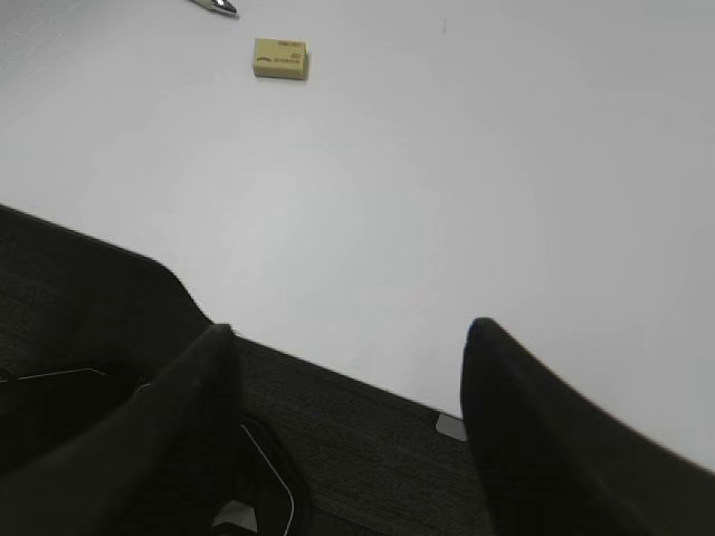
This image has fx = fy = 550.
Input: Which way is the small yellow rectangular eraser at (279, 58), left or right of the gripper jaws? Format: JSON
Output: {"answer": "left"}
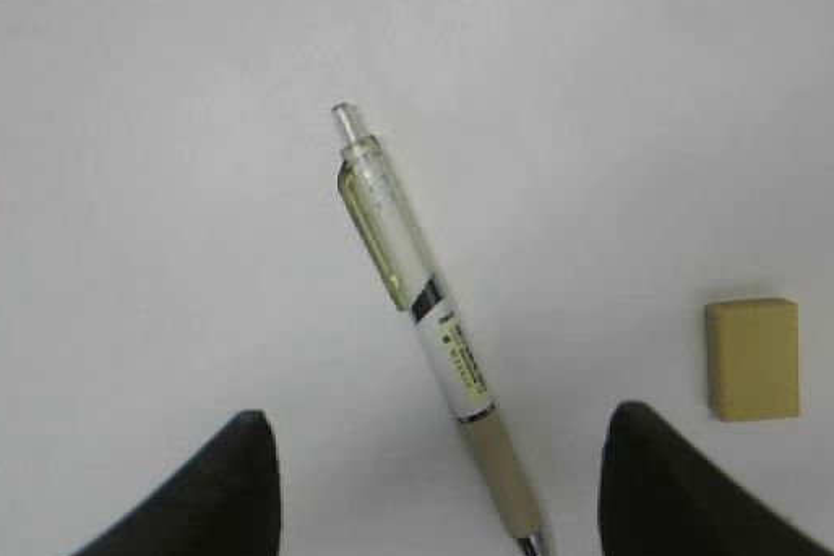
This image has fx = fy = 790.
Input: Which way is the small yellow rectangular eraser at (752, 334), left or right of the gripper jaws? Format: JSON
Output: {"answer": "right"}
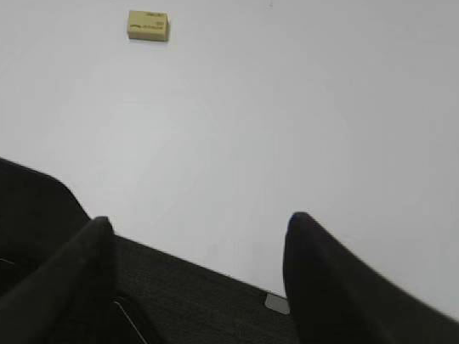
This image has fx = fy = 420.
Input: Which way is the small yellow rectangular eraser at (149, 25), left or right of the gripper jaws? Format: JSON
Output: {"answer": "left"}
